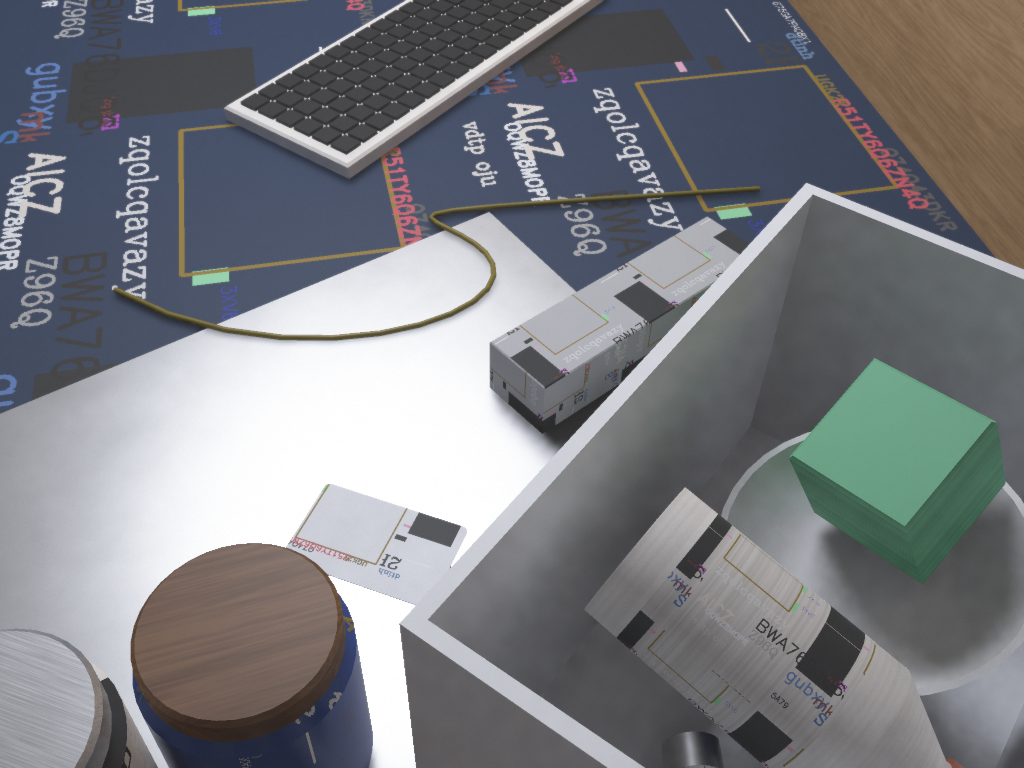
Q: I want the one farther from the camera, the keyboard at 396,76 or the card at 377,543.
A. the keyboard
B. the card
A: A
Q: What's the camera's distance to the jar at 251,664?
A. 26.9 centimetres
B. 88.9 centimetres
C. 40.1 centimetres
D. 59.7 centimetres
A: C
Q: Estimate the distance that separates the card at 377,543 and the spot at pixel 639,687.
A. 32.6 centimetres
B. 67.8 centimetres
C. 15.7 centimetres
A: C
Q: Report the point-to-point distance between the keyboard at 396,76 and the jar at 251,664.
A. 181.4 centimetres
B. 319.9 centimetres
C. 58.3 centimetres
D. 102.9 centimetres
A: C
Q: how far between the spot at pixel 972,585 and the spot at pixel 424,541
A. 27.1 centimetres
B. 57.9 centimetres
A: A
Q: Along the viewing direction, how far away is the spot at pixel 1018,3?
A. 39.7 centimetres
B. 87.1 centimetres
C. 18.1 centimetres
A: B
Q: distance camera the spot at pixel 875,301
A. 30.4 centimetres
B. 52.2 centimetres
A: B
